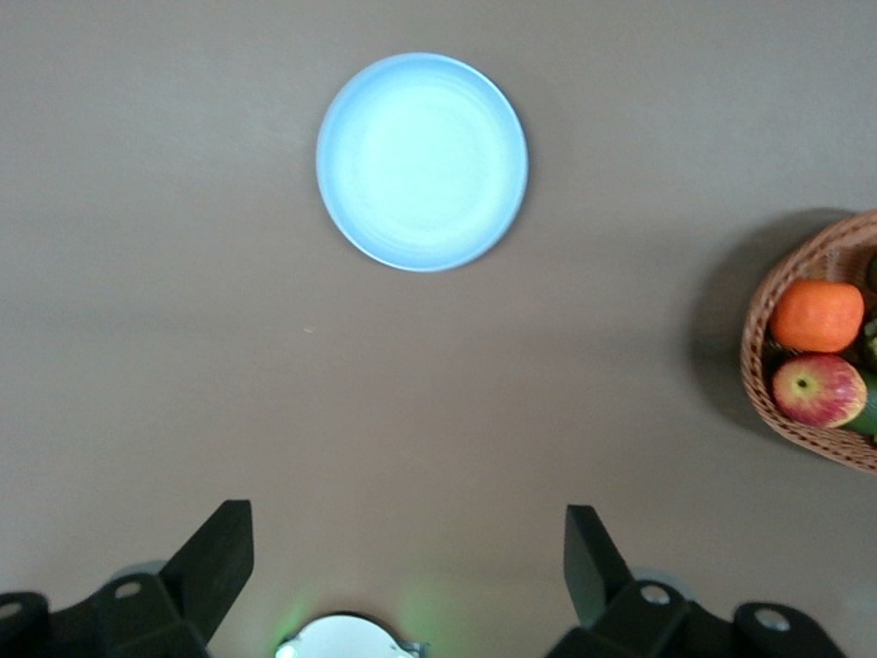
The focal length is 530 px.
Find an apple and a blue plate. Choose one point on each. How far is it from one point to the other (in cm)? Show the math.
Apple: at (818, 392), depth ≈ 47.7 cm
Blue plate: at (422, 162), depth ≈ 52.3 cm
Difference in the image plane ≈ 42.3 cm
Depth difference = 52.3 - 47.7 = 4.6 cm
Straight-line distance = √(difference in the image plane² + depth difference²) = √(42.3² + 4.6²) = 42.5 cm
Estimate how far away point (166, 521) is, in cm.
67.3
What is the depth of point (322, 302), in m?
0.577
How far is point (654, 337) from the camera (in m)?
0.568
